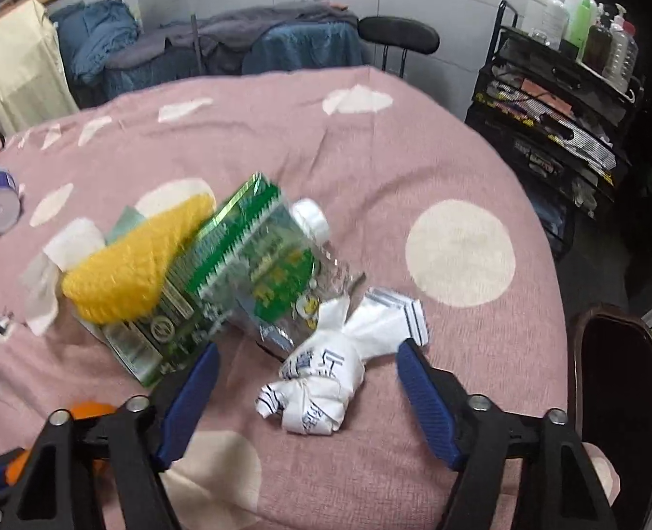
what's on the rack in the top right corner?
there are several plastic bottles, some with pump tops, standing on its top level.
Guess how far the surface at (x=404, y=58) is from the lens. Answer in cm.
89.9
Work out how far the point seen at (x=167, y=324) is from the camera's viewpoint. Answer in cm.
12.6
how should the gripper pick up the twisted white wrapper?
close the jaws gently around its bunched-up middle so it doesn't tear or slip.
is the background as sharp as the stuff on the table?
no, it's a bit softer
